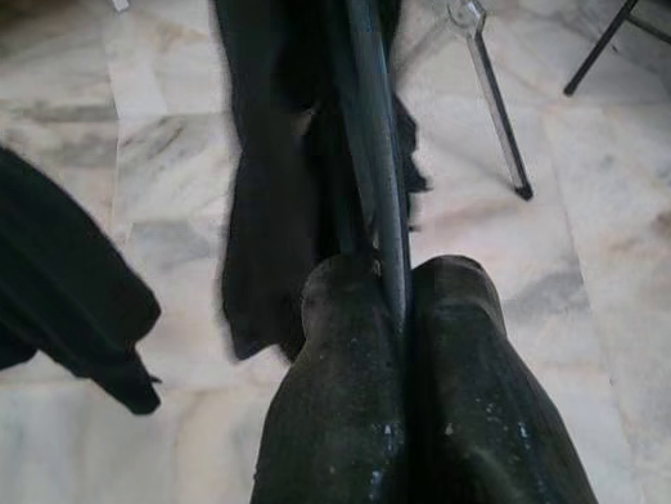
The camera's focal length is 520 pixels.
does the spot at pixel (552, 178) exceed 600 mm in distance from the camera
Yes.

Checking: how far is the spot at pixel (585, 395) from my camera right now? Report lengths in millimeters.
796 mm.

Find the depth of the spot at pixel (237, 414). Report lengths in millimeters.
824 mm.

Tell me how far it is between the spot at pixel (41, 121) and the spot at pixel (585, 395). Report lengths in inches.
51 in.

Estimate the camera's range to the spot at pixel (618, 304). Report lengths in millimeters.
879 mm.

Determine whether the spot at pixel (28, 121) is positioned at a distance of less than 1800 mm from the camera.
Yes.

